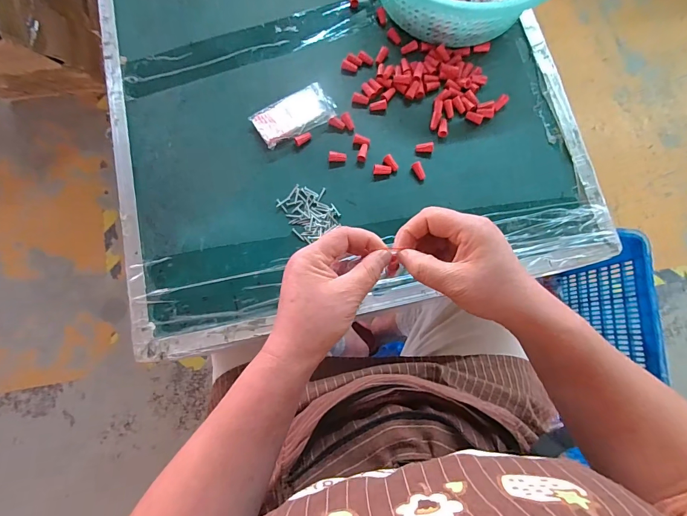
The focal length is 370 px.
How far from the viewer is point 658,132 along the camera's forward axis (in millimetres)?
1358

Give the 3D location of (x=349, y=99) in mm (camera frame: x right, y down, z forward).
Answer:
(9, -215, 503)

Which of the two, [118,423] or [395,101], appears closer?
[395,101]

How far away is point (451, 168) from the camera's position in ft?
1.60

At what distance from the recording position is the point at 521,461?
22.2 cm

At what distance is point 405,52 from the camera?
519 millimetres

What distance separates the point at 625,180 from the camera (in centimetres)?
135.1

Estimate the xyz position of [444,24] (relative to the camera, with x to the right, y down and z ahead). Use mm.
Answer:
(127, -296, 469)

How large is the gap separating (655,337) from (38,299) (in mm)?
1731

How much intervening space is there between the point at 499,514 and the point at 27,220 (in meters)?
1.52

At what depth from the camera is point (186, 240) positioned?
45.6cm

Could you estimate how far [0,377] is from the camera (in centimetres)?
112.3

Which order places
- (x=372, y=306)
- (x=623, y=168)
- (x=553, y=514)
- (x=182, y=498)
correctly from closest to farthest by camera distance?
(x=553, y=514) < (x=182, y=498) < (x=372, y=306) < (x=623, y=168)

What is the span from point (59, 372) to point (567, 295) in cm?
161.2

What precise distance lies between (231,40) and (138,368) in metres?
1.00

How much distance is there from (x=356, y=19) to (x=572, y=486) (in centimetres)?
58.2

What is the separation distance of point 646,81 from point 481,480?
5.883 ft

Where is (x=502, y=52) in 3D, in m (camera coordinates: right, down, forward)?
(0.225, -0.291, 0.524)

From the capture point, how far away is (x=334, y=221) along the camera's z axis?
18.17 inches

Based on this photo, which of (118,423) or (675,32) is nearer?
(118,423)

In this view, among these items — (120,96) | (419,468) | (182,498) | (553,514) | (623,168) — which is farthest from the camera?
(623,168)

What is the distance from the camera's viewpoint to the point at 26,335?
1.16 m

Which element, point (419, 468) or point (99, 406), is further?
point (99, 406)
